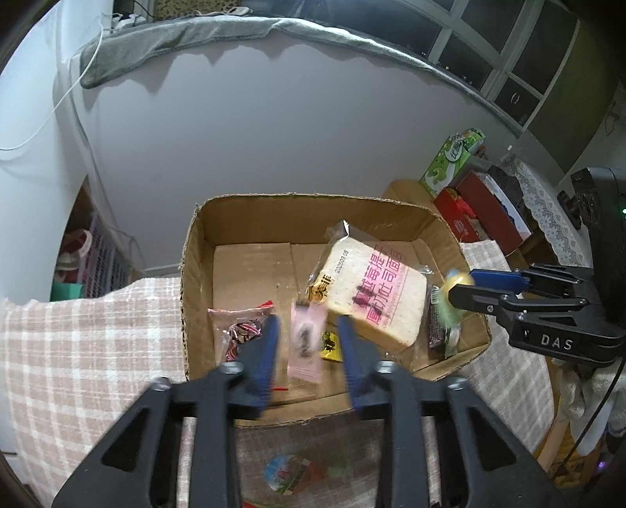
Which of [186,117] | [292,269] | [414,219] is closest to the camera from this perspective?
[292,269]

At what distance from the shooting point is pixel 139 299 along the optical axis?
7.22 inches

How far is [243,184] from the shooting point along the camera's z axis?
2.109 feet

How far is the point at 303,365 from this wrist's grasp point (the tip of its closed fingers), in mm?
59

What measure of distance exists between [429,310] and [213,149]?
56.0 cm

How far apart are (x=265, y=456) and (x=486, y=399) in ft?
0.88

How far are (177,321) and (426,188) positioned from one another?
928mm

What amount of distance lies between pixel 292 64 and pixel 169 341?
529 millimetres

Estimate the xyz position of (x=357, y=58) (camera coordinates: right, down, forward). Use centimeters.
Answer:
(11.1, -45.3, 39.3)

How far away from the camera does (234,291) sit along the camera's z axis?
0.690 ft

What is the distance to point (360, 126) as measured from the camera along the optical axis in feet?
1.88

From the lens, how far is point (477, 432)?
44 millimetres

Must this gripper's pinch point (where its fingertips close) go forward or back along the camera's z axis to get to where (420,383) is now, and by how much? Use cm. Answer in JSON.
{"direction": "back", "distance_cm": 6.2}

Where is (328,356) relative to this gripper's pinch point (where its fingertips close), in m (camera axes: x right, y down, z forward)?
(0.017, 0.046, 0.060)

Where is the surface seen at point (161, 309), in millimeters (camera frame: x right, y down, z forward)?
(-134, 45, 187)

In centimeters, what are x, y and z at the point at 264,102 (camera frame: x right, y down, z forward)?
(-9.7, -35.0, 44.8)

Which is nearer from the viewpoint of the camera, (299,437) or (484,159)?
(299,437)

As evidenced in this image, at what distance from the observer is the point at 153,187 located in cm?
53.2

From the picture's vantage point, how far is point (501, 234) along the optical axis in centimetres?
61.3

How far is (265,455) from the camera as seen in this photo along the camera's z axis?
14.5 cm

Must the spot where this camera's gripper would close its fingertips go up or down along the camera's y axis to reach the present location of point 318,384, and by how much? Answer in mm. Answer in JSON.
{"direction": "down", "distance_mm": 69}

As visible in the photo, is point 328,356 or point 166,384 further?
point 328,356

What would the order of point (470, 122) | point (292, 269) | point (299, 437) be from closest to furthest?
point (299, 437) → point (292, 269) → point (470, 122)

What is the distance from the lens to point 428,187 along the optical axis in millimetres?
822

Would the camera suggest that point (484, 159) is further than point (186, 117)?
Yes

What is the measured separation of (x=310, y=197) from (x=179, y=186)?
1.705 feet

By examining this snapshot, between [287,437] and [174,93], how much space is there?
58.7cm
